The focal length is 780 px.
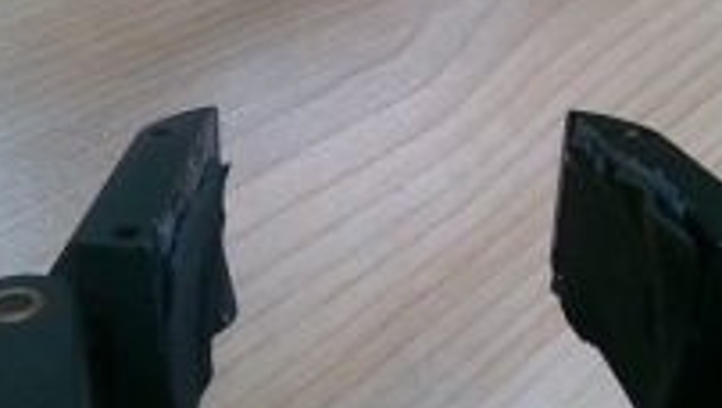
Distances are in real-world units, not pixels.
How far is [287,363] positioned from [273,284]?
1.5cm

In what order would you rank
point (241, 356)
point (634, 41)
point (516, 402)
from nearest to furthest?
point (241, 356)
point (516, 402)
point (634, 41)

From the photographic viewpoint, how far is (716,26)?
0.742 feet

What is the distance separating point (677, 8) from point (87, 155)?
167 mm

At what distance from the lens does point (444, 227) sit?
0.570ft

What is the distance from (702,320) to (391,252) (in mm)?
94

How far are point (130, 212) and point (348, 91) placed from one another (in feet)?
0.323

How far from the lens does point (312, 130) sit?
0.166 metres

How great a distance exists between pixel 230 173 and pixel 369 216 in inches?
1.24

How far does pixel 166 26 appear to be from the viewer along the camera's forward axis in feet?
0.519

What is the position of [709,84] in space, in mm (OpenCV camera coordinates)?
(96, -33, 219)

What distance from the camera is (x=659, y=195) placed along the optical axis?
0.277 feet

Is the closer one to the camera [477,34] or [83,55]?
[83,55]

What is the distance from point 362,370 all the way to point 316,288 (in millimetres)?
19

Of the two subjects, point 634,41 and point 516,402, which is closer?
point 516,402

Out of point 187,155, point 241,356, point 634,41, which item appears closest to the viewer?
point 187,155

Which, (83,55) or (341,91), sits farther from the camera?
(341,91)

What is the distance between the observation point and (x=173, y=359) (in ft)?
0.261

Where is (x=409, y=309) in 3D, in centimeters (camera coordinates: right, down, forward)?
(1.0, 2.2, 16.5)

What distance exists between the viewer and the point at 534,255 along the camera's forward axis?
18.2 centimetres

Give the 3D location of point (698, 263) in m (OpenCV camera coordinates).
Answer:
(0.032, 0.005, 0.076)

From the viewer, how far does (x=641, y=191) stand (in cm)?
8.6

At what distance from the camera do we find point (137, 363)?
0.253 ft
